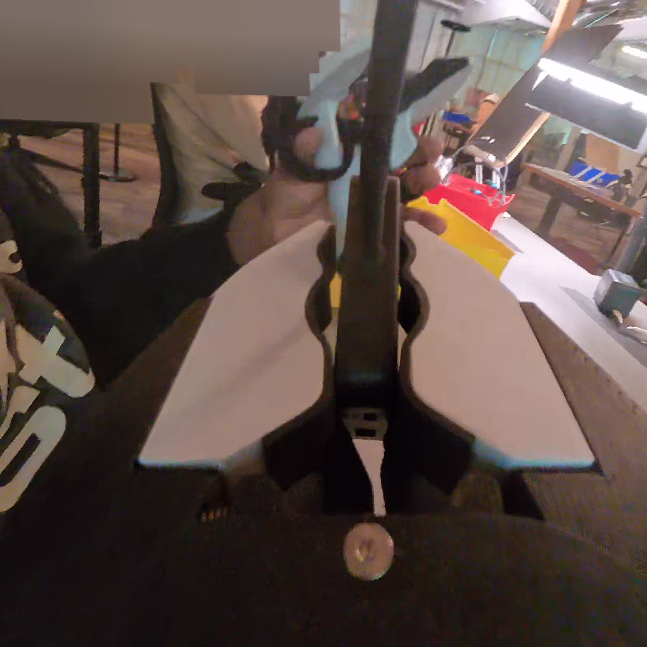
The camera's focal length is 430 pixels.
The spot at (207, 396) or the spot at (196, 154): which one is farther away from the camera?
spot at (196, 154)
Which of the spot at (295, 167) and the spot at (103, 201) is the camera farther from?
spot at (103, 201)
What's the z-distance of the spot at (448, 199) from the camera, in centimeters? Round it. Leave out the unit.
89
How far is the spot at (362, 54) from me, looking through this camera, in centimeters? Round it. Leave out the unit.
18
